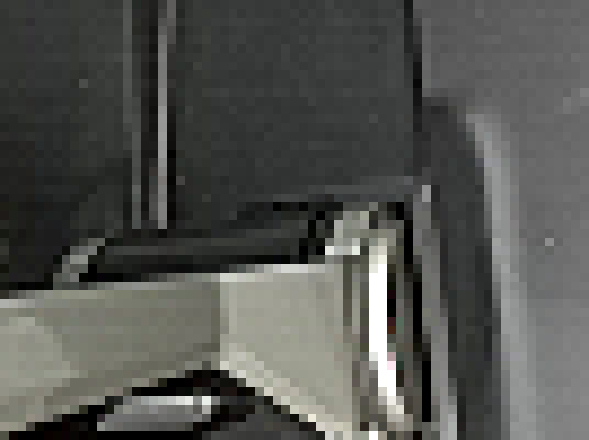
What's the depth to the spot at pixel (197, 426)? Around 26.2 centimeters.
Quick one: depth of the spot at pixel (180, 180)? I'd estimate 49.1 centimeters.
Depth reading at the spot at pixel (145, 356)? I'd estimate 22.7 centimeters.
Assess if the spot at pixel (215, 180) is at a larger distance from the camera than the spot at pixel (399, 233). Yes
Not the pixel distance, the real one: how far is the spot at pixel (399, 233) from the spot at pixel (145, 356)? Just about 14.9 centimeters.
